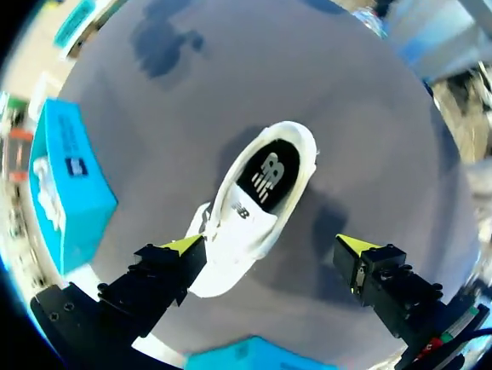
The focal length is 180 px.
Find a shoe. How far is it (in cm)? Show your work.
Position in the image: (255, 207)
Endpoints: (219, 188), (280, 233)
Apparent size = √((280 - 219)² + (233 - 188)²) = 76 px
Actual size ≈ 7.5 cm
Distance from the camera = focal length × actual size / apparent size = 180 × 7.5 / 76 = 17.8 cm
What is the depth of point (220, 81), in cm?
26.3
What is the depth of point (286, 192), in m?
0.216
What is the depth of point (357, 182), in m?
0.263
